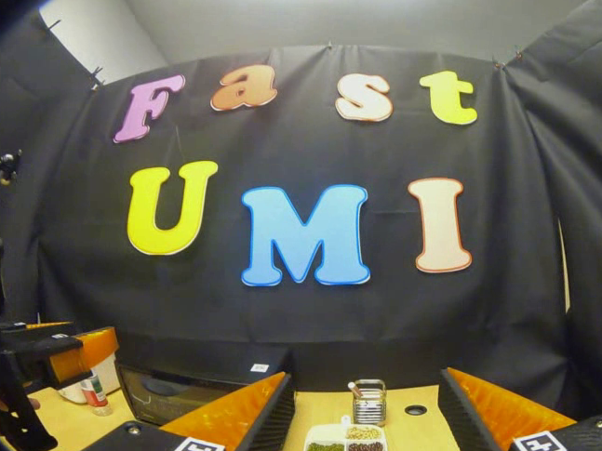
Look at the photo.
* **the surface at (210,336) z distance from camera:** 775 millimetres
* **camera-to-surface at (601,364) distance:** 403 millimetres
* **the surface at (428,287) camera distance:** 724 millimetres
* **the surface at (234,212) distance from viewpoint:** 838 millimetres
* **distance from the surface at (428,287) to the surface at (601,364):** 611 millimetres
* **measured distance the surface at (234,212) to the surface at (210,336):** 404 millimetres
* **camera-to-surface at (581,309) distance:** 530 millimetres
